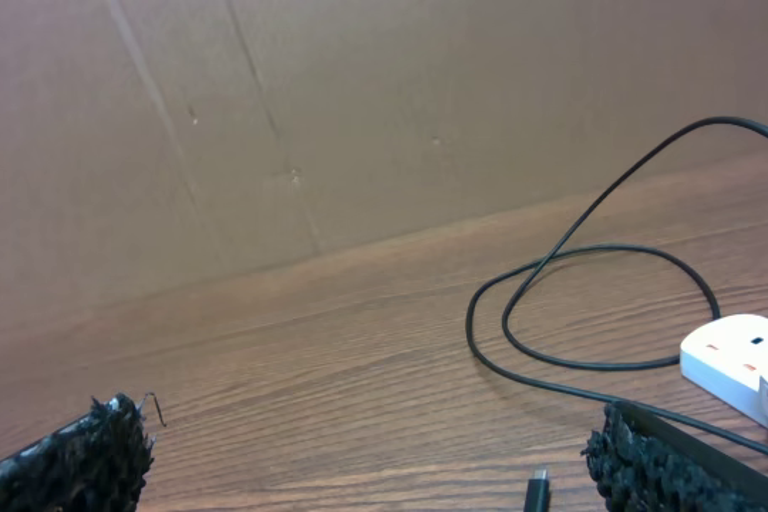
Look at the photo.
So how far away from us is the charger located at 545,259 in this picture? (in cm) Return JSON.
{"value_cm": 45.9}
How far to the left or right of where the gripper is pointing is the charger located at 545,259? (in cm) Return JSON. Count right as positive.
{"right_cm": 16.2}
